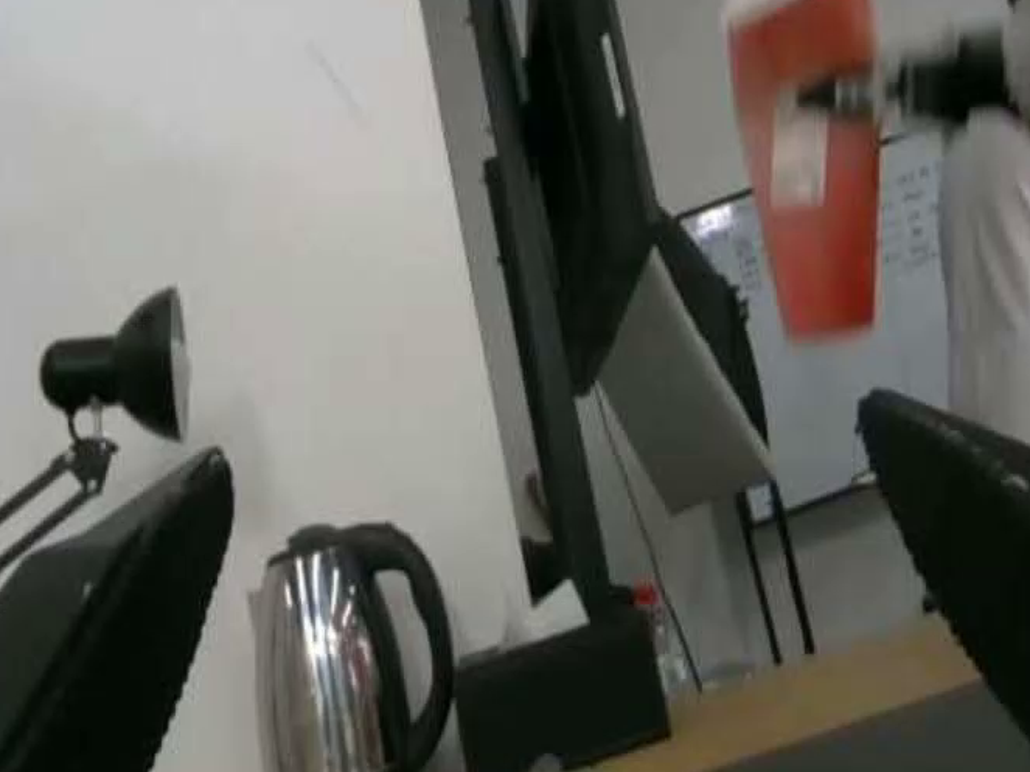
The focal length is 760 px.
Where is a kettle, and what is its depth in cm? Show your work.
Position in the image: (347, 751)
Endpoints: (258, 694), (452, 687)
Span in the image = sqrt((452 - 258)**2 + (694 - 687)**2) = 194 px
Real span ~ 21.2 cm
Distance = focal length * real span / span in the image = 760 * 21.2 / 194 = 83.1 cm
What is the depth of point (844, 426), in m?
2.837
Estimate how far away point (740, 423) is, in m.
1.881
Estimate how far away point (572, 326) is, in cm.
121.4
